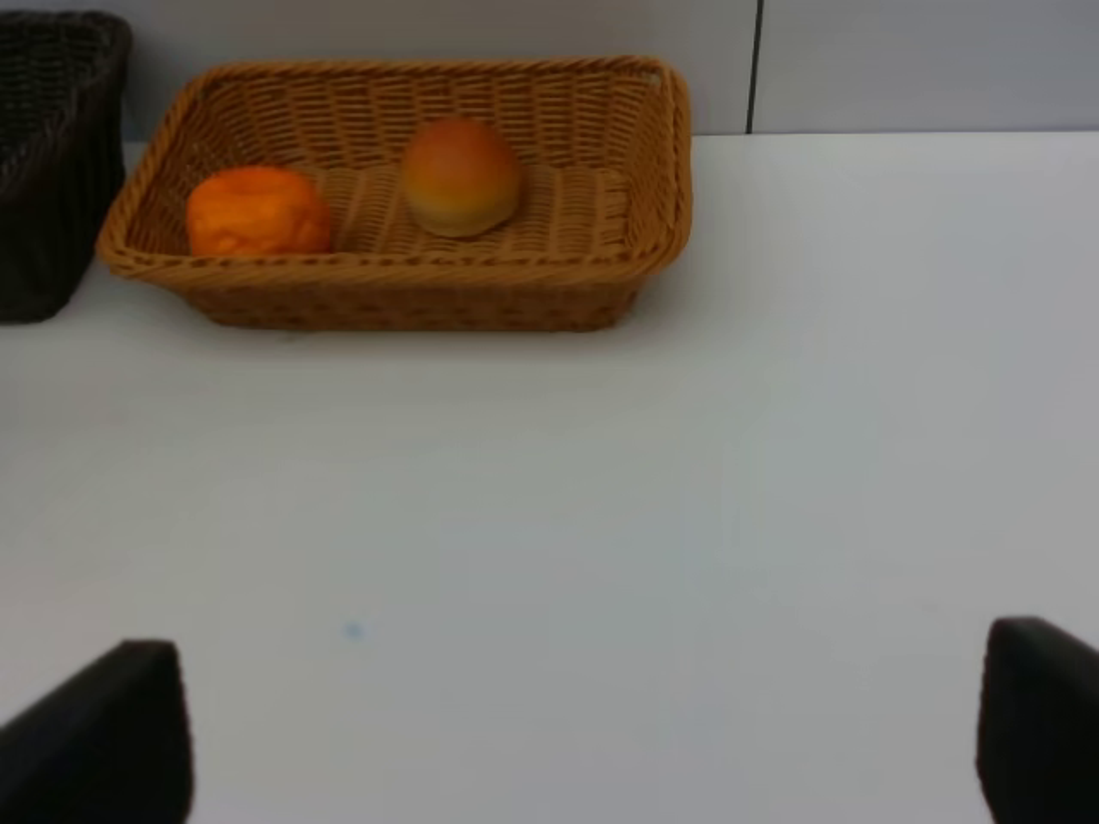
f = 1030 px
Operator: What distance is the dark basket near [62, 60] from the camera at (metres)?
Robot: Roughly 0.614 metres
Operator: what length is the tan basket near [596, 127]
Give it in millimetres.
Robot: Roughly 289 millimetres
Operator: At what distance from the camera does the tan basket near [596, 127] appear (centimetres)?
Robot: Roughly 61.7 centimetres
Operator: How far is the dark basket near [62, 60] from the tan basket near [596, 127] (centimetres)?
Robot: Roughly 31.6 centimetres
